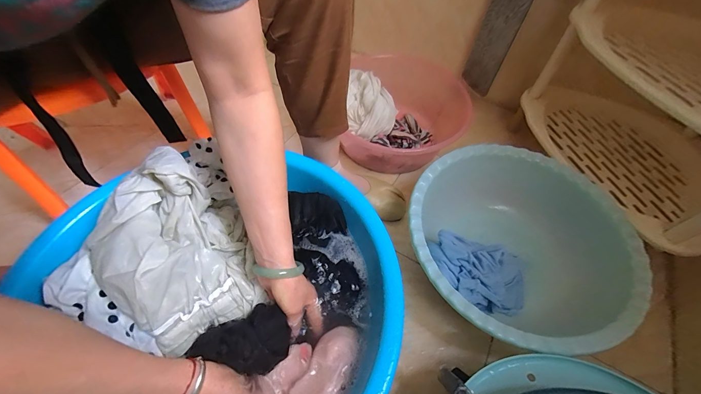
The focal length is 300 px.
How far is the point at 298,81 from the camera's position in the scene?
42.3 centimetres

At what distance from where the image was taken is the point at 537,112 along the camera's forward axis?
2.304ft

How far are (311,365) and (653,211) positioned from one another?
711mm

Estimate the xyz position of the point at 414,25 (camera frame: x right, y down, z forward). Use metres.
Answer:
(0.184, -0.492, 0.855)

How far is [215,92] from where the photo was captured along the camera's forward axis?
317 millimetres

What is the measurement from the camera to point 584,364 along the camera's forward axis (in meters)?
0.36

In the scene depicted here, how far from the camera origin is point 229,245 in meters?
0.45

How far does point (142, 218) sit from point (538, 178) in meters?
0.69

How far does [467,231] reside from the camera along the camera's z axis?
0.66 m

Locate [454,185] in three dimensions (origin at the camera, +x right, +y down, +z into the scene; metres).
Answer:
(0.233, -0.026, 0.668)

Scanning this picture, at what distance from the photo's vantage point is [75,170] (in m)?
0.49

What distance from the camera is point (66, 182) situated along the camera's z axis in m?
0.66

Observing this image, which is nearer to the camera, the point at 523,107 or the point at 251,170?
the point at 251,170

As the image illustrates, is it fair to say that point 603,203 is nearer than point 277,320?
No

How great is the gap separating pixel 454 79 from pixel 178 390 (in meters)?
0.87

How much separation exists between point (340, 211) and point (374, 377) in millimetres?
246

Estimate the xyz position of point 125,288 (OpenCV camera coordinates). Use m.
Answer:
(-0.259, 0.106, 0.344)

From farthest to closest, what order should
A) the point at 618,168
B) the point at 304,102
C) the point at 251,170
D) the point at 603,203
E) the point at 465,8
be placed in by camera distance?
1. the point at 465,8
2. the point at 618,168
3. the point at 603,203
4. the point at 304,102
5. the point at 251,170

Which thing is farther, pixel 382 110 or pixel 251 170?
pixel 382 110

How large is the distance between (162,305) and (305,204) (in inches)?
9.50

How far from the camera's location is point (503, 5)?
681 millimetres

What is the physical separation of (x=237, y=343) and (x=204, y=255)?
12.3 cm

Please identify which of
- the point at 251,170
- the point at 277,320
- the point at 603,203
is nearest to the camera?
the point at 251,170
